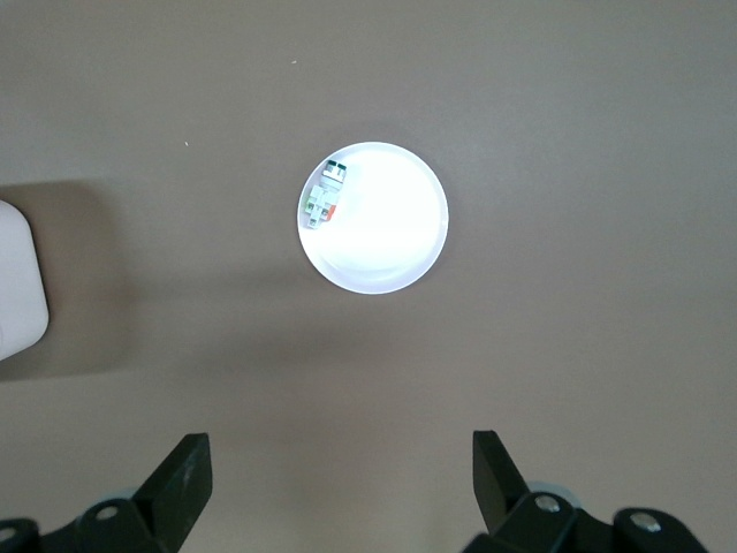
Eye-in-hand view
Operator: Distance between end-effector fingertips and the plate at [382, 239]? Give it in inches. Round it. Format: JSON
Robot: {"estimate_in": 16}
